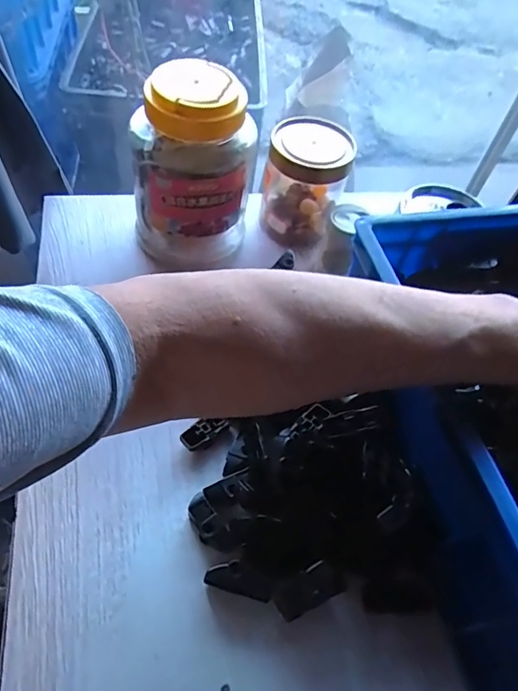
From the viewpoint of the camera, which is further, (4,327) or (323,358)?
(323,358)

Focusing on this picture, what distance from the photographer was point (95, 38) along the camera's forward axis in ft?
3.878

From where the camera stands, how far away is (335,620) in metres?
0.342

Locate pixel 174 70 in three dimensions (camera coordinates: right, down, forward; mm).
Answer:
(-71, -230, 415)

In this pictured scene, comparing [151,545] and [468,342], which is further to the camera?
[151,545]

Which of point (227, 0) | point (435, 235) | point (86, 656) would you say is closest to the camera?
point (86, 656)

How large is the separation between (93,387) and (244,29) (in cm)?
140.6

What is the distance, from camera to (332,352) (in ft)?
0.872

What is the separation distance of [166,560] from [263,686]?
0.103 m

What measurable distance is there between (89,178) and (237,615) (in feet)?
2.184

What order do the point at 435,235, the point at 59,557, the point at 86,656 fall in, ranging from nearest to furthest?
the point at 86,656
the point at 59,557
the point at 435,235

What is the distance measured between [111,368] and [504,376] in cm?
22.7

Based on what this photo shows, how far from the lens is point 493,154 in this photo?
2.604ft

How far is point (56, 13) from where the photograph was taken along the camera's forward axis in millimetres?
1127

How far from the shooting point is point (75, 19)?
1.184 metres

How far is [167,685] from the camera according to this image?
307mm

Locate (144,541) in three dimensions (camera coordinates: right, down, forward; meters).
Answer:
(-0.085, 0.145, 0.357)

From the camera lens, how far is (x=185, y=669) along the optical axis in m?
0.314

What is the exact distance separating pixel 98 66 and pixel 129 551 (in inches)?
43.79

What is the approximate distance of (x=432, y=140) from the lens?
2.219 metres

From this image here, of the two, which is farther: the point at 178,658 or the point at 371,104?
the point at 371,104

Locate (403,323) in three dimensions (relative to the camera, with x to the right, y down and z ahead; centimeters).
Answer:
(8.0, -1.2, 27.8)

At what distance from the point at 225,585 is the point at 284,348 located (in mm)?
185
